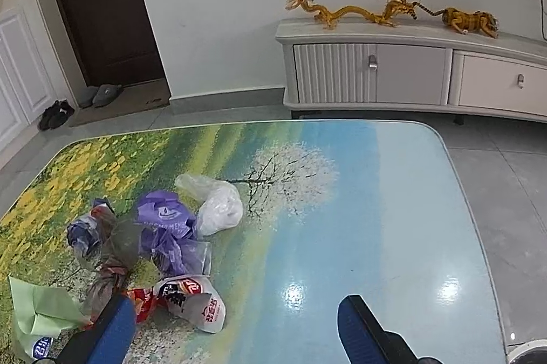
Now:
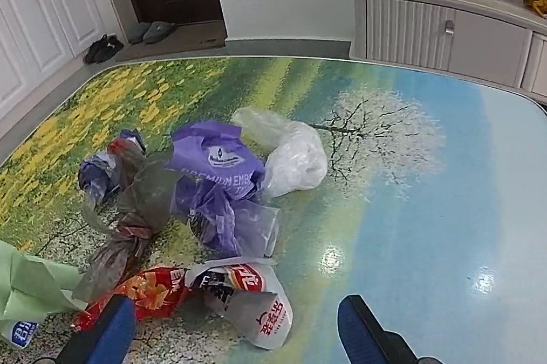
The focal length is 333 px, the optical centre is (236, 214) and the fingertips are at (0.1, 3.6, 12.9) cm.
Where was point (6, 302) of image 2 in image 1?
[33, 323]
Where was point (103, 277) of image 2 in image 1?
[97, 302]
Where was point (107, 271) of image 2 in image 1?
[99, 298]
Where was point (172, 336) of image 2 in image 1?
[149, 335]
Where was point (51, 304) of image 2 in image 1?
[65, 321]
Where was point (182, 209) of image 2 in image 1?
[146, 249]
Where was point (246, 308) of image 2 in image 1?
[194, 308]
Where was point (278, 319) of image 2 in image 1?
[215, 311]
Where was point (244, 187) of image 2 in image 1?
[182, 230]
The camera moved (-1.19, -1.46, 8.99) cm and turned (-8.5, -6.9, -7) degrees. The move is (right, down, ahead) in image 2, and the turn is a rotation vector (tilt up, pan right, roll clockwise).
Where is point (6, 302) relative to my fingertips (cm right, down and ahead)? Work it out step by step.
In image 1: (33, 323)
Lens distortion: noticeable, but triangulation still works here
With the camera's turn undone = (33, 323) rotated by (8.5, 6.9, 7) degrees = (82, 245)
Shift in x = 82 - 6 = 76 px
Pixels from centre = 82 - 236 = -154 px
Depth = (focal length × move right - pixels from centre × move ahead) / shift = (333 × (-1.19) - (-154) × 8.99) / 76 = (-396.27 - (-1384.46)) / 76 = 988.19 / 76 = 13.0 cm
Right of the camera ≈ -11.2 cm
Down from the camera ≈ 4.3 cm
Offset = (right, down, depth) - fingertips = (-11.2, 4.3, 13.0) - (0.1, 3.6, 12.9) = (-11.3, 0.7, 0.1) cm
Between the fingers? no
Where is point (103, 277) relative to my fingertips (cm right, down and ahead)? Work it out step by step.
In image 1: (97, 302)
Lens distortion: too large to triangulate
Depth ≈ 17.0 cm
Right of the camera ≈ -7.3 cm
Down from the camera ≈ 3.4 cm
Offset = (right, down, depth) - fingertips = (-7.3, 3.4, 17.0) - (0.1, 3.6, 12.9) = (-7.4, -0.2, 4.1) cm
Between the fingers? no
